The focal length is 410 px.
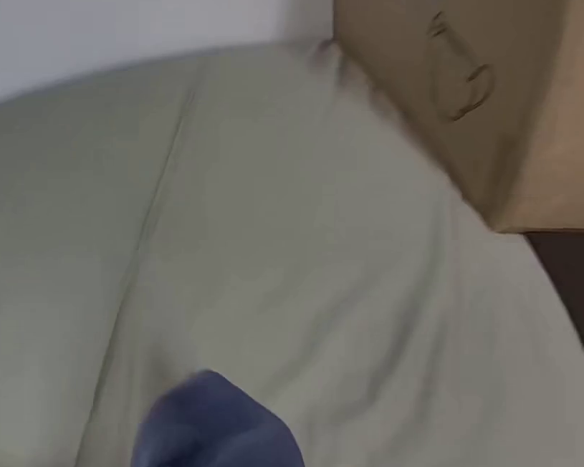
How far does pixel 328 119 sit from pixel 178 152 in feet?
0.710

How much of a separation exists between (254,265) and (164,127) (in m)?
0.292

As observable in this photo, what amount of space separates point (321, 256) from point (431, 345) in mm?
127

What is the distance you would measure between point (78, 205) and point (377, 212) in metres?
0.333

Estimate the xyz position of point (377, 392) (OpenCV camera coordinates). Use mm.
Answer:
(70, 113, 295)

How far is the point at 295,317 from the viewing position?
0.335 meters

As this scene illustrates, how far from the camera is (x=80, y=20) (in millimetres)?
691

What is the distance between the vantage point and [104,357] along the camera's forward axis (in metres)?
0.291

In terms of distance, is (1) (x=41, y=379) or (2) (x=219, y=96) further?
(2) (x=219, y=96)

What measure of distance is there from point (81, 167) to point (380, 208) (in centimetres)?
37.2

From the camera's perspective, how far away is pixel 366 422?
10.89 inches

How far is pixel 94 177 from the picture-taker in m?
0.468

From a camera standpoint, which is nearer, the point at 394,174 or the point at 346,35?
the point at 394,174

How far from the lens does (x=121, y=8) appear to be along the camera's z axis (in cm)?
70.5

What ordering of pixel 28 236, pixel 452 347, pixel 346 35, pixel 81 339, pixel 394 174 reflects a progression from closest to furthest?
pixel 81 339
pixel 452 347
pixel 28 236
pixel 394 174
pixel 346 35

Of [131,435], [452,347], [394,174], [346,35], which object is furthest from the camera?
[346,35]

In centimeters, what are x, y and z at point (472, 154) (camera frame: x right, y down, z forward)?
(21.8, -9.9, 47.0)

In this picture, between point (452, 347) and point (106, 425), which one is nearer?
point (106, 425)

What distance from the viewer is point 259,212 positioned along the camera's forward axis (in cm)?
42.6

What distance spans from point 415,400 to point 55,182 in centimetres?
47.5

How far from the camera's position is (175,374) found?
0.287 metres

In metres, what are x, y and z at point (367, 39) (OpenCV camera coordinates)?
(0.155, -0.340, 0.695)

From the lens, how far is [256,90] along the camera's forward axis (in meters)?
0.643
